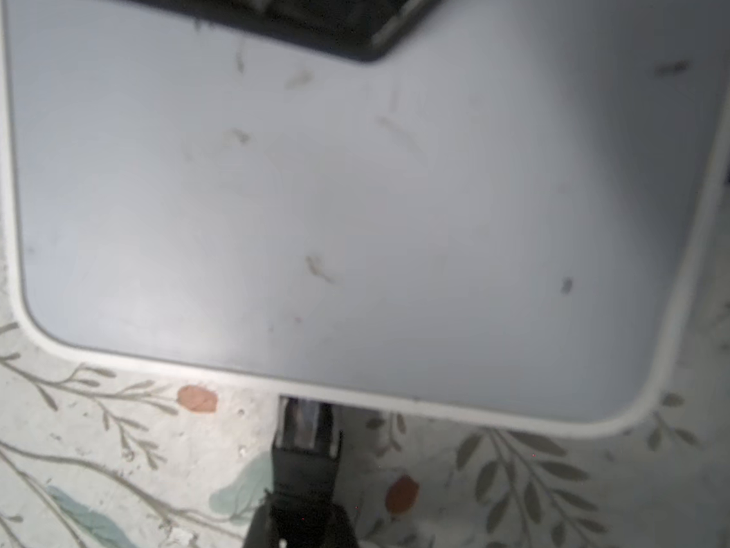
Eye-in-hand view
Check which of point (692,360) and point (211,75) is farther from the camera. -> point (692,360)
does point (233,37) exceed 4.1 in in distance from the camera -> no
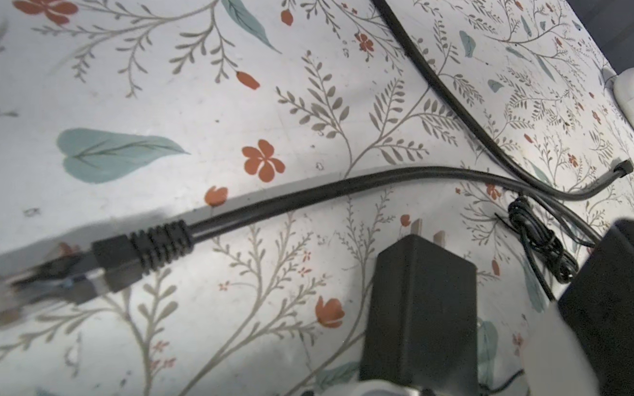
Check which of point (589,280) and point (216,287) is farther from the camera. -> point (216,287)
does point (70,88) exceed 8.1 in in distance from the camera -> no
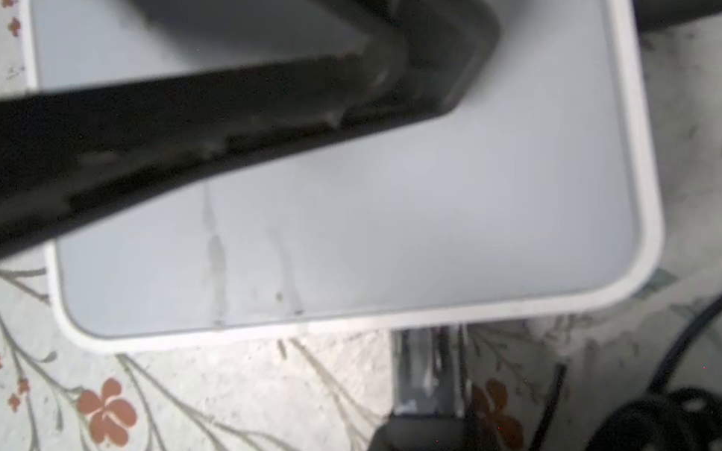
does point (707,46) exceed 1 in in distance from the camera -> yes
